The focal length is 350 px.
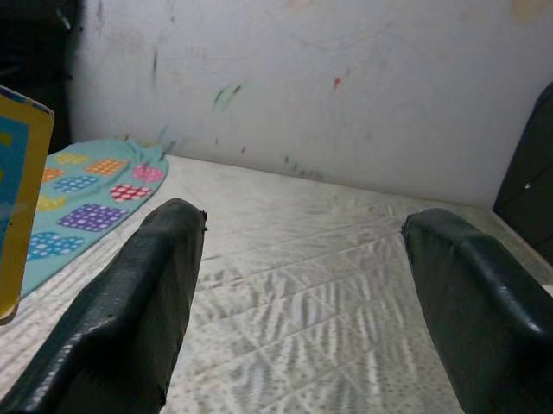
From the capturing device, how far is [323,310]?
0.73 m

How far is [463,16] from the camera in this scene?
1190 mm

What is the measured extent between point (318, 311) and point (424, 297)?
2.195 feet

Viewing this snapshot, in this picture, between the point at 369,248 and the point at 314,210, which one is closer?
the point at 369,248

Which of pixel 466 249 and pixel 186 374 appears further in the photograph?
pixel 186 374

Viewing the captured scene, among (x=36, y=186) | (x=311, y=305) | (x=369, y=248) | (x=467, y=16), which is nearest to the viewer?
(x=36, y=186)

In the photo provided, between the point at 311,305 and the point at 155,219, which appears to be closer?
the point at 155,219

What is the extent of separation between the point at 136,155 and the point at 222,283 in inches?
33.18

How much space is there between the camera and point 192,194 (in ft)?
3.87

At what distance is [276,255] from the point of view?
35.61 inches

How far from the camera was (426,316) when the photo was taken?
9.2cm

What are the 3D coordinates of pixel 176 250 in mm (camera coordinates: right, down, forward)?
(-21, 10, 74)

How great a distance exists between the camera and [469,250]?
2.85 inches

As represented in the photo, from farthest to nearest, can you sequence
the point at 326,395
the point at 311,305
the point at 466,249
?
the point at 311,305 > the point at 326,395 > the point at 466,249

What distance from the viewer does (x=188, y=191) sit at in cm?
119.7

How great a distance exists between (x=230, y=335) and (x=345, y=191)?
86.8cm

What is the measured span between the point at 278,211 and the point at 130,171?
0.56 meters

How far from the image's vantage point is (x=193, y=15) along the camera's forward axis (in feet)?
4.40

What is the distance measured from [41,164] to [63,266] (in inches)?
22.85

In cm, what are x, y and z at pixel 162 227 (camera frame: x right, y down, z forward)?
(-2.5, 0.5, 7.8)

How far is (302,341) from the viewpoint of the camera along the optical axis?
2.131 ft

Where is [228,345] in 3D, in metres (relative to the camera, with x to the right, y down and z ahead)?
(-0.082, 0.251, 0.622)

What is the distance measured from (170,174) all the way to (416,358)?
1009mm
